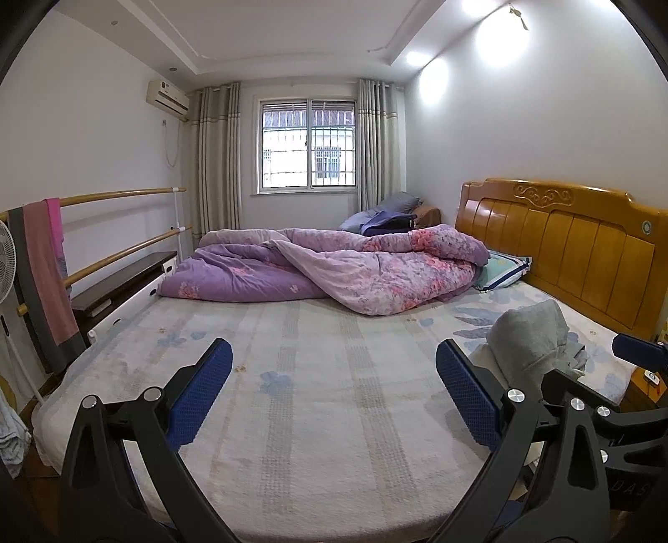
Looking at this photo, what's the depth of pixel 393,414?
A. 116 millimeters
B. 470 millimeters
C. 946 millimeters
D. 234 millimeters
B
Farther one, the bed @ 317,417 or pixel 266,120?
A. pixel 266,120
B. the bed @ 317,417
A
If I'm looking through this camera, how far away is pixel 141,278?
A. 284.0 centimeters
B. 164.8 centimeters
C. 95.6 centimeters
B
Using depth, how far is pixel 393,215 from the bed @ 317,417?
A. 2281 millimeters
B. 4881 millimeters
A
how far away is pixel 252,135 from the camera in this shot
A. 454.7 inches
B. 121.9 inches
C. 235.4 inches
B
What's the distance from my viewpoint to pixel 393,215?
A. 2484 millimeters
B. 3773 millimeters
A
